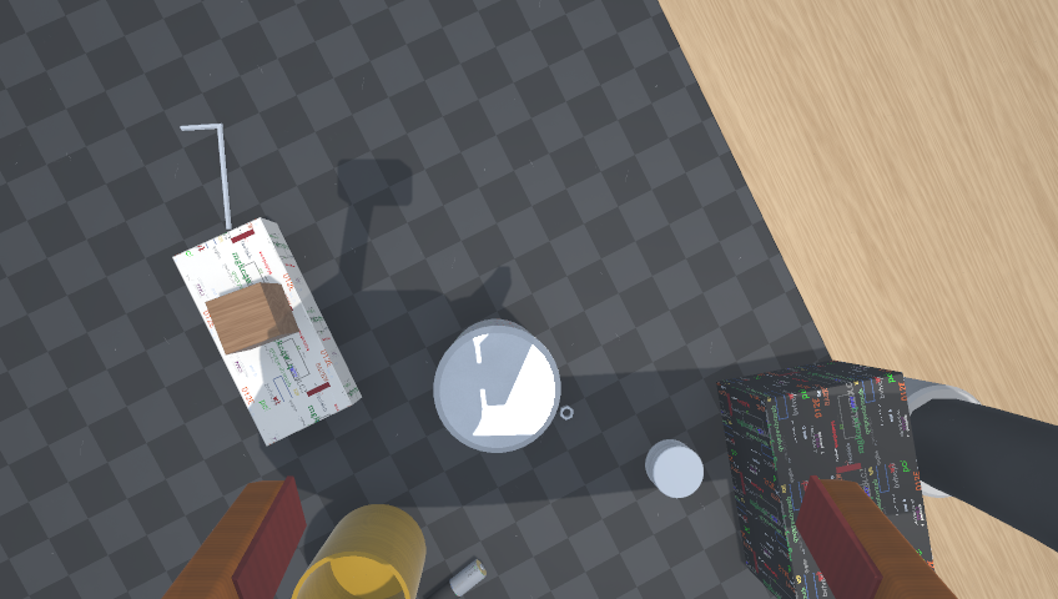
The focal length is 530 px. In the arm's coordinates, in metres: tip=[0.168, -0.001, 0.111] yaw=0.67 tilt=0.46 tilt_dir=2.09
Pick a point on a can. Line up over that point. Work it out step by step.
Can: pixel (497, 387)
Spot straight below the gripper: (509, 363)
Offset right in the picture: about -0.008 m
Offset up in the picture: about -0.013 m
Picture right, in the arm's axes = (cos(yaw), sin(yaw)) = (cos(0.67), sin(0.67)) = (0.784, 0.621)
Picture up, in the arm's axes = (-sin(yaw), cos(yaw)) = (-0.621, 0.784)
Move = offset right * picture right + offset up * picture up = -0.008 * (0.784, 0.621) + (-0.013) * (-0.621, 0.784) = (0.002, -0.015) m
Target = tip + move = (0.168, -0.001) + (0.002, -0.015) = (0.170, -0.016) m
Length of the move = sqrt(0.002^2 + (-0.015)^2) = 0.015 m
Lined up already (within 0.02 m)? 0.015 < 0.02, so yes
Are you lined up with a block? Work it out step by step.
Block: pixel (252, 317)
Spot straight below the gripper: (509, 363)
Offset right in the picture: about -0.162 m
Offset up in the picture: about 0.026 m
Picture right, in the arm's axes = (cos(yaw), sin(yaw)) = (cos(0.67), sin(0.67)) = (0.784, 0.621)
Picture up, in the arm's axes = (-sin(yaw), cos(yaw)) = (-0.621, 0.784)
Move = offset right * picture right + offset up * picture up = -0.162 * (0.784, 0.621) + 0.026 * (-0.621, 0.784) = (-0.143, -0.080) m
Target = tip + move = (0.168, -0.001) + (-0.143, -0.080) = (0.025, -0.081) m
Length of the move = sqrt((-0.143)^2 + (-0.080)^2) = 0.164 m
Lined up (within 0.02 m)? 0.164 >= 0.02, so no
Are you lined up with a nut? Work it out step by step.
Nut: pixel (569, 416)
Spot straight below the gripper: (509, 363)
Offset right in the picture: about 0.050 m
Offset up in the picture: about -0.054 m
Picture right, in the arm's axes = (cos(yaw), sin(yaw)) = (cos(0.67), sin(0.67)) = (0.784, 0.621)
Picture up, in the arm's axes = (-sin(yaw), cos(yaw)) = (-0.621, 0.784)
Move = offset right * picture right + offset up * picture up = 0.050 * (0.784, 0.621) + (-0.054) * (-0.621, 0.784) = (0.073, -0.011) m
Target = tip + move = (0.168, -0.001) + (0.073, -0.011) = (0.241, -0.012) m
Length of the move = sqrt(0.073^2 + (-0.011)^2) = 0.074 m
Lined up (within 0.02 m)? 0.074 >= 0.02, so no
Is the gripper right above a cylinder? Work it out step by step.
Cylinder: pixel (674, 468)
Spot straight below the gripper: (509, 363)
Offset right in the picture: about 0.128 m
Offset up in the picture: about -0.091 m
Picture right, in the arm's axes = (cos(yaw), sin(yaw)) = (cos(0.67), sin(0.67)) = (0.784, 0.621)
Picture up, in the arm's axes = (-sin(yaw), cos(yaw)) = (-0.621, 0.784)
Move = offset right * picture right + offset up * picture up = 0.128 * (0.784, 0.621) + (-0.091) * (-0.621, 0.784) = (0.157, 0.008) m
Target = tip + move = (0.168, -0.001) + (0.157, 0.008) = (0.325, 0.007) m
Length of the move = sqrt(0.157^2 + 0.008^2) = 0.157 m
Lined up (within 0.02 m)? 0.157 >= 0.02, so no
